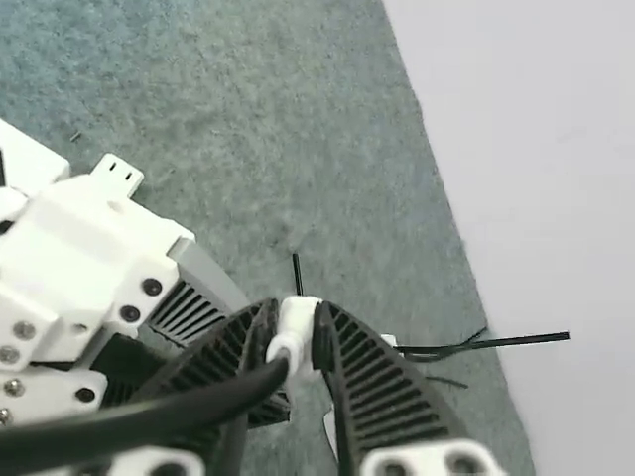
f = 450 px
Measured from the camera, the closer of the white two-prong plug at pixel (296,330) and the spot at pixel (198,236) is the white two-prong plug at pixel (296,330).
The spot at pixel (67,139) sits 32.5 cm from the camera.
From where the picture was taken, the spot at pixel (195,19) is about 41.9 cm away.
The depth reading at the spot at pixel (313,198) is 44.0 cm.
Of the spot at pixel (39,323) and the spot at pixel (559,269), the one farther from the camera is the spot at pixel (559,269).
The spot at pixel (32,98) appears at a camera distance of 31.8 cm.
